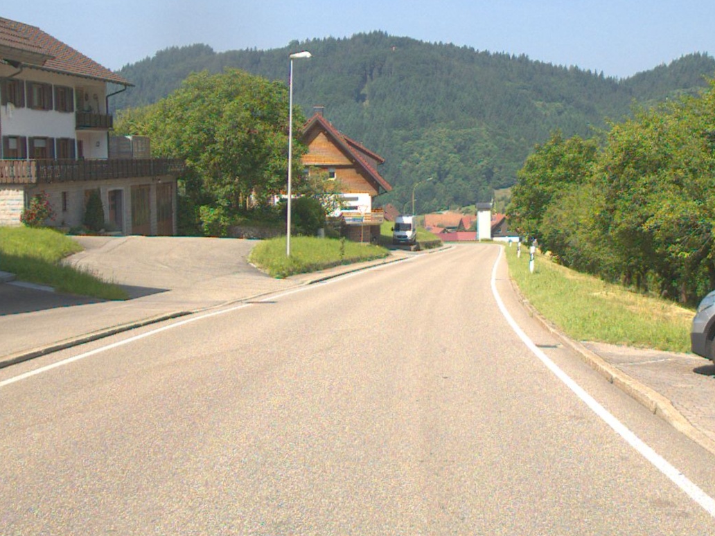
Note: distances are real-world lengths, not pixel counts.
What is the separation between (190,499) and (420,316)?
623 inches

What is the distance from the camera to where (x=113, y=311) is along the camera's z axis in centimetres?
2236

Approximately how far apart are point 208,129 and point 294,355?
64.0 m

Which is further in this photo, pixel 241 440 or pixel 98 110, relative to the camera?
pixel 98 110

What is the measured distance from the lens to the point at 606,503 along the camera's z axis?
6.77 meters

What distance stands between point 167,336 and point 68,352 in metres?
2.62

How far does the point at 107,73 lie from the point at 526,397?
61519 millimetres

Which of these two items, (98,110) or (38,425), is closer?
(38,425)

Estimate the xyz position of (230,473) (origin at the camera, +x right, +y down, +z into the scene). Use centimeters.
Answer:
(-85, 131, 754)

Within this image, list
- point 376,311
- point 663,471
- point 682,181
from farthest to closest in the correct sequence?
point 682,181
point 376,311
point 663,471

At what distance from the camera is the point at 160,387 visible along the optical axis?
458 inches

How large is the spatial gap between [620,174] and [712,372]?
58.5ft

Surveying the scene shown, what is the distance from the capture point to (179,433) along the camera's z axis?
9.02 metres

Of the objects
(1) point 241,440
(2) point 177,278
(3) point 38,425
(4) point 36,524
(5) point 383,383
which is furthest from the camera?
(2) point 177,278

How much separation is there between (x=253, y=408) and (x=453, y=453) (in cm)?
267

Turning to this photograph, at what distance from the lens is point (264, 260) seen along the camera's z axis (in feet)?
142

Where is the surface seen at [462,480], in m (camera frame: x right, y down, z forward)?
(0.69, 1.33, 7.34)

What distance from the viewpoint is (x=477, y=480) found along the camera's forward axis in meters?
7.30

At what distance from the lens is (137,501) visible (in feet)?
21.9

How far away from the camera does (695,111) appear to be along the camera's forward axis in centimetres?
3091

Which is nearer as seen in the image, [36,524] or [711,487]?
[36,524]

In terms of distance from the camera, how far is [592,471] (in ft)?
25.2

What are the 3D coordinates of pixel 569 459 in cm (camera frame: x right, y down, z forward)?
(153, 132, 808)
